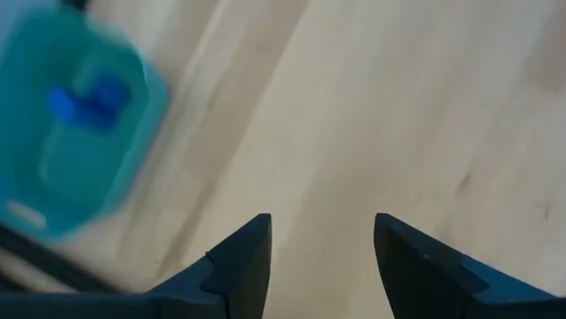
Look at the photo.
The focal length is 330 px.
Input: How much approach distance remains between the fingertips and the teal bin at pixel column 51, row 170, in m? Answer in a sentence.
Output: The fingertips would draw even with the teal bin after a forward move of 0.257 m.
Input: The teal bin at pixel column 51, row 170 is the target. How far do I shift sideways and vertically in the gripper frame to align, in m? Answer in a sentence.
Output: Aligning the claw with the teal bin at pixel column 51, row 170 in the gripper's frame takes 0.289 m left and 0.067 m down.
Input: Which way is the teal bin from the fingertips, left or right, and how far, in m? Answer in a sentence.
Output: The lateral offset of the teal bin from the gripper fingertips is 0.289 m left.
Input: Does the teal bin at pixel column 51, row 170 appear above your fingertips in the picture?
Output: Yes.
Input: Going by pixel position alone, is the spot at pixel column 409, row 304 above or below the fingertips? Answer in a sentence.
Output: In the picture, the spot at pixel column 409, row 304 is below the fingertips.
